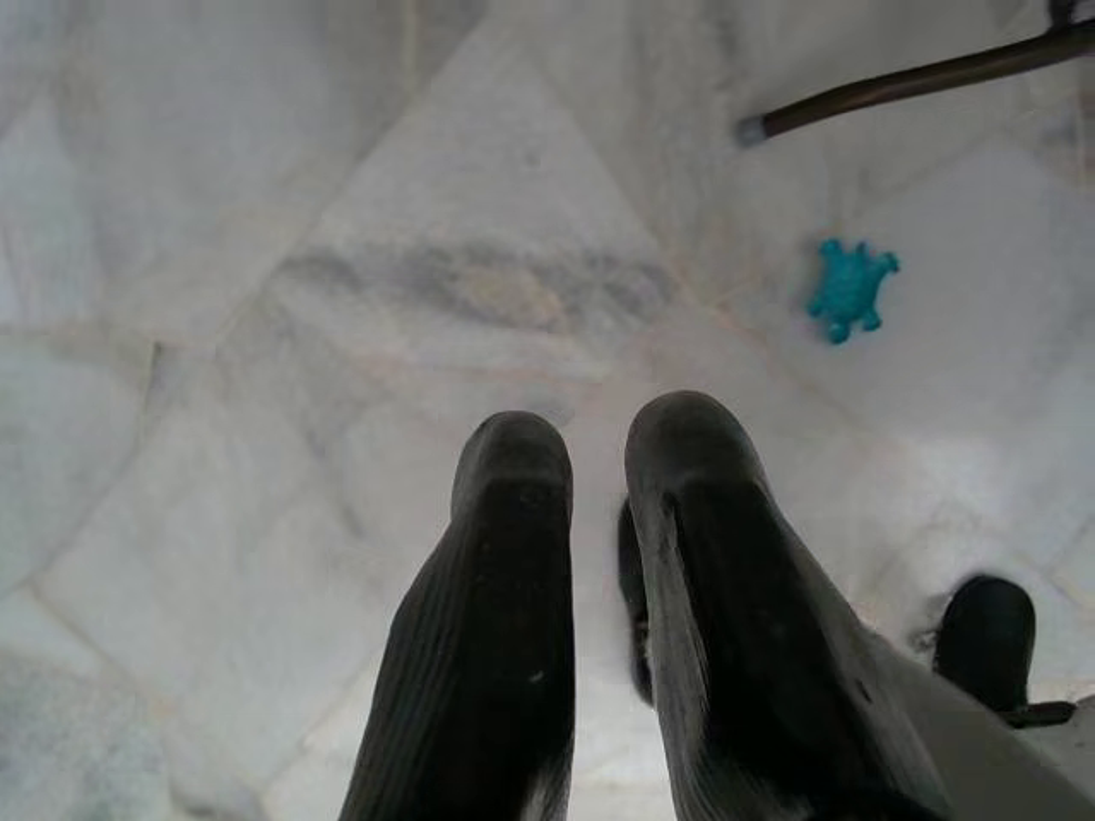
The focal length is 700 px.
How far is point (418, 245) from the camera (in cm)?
66.7
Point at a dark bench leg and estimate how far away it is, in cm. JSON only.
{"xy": [907, 77], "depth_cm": 53.3}
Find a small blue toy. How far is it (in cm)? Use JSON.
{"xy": [851, 288], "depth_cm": 61.2}
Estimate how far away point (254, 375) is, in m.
0.677
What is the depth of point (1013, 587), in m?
0.612
